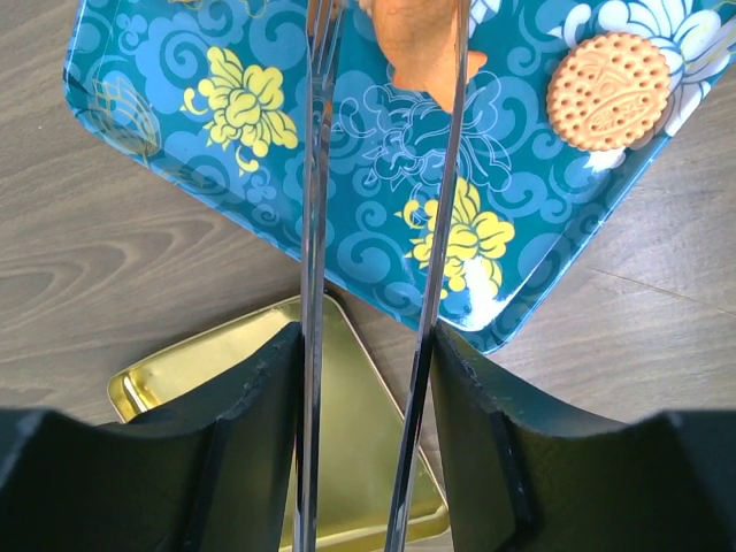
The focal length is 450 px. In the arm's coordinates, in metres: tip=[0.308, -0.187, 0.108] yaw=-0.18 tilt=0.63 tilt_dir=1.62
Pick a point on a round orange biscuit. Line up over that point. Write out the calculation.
Round orange biscuit: at (607, 75)
Spot straight below the gripper: (397, 267)
Gap right in the image ~ 0.089 m
Gap up in the image ~ 0.089 m
Image right, in the arm's axes = (cos(yaw), sin(yaw)) = (cos(-0.18), sin(-0.18)) = (0.984, -0.179)
Image up, in the arm's axes = (-sin(yaw), cos(yaw)) = (0.179, 0.984)
Move = gap right * image right + gap up * image up = 0.089 * (0.984, -0.179) + 0.089 * (0.179, 0.984) = (0.104, 0.072) m
Target = tip + move = (0.308, -0.187) + (0.104, 0.072) = (0.412, -0.115) m
Distance to move = sqrt(0.104**2 + 0.072**2) = 0.126 m
Lined up before the move (within 0.02 m)? 0.126 >= 0.02, so no
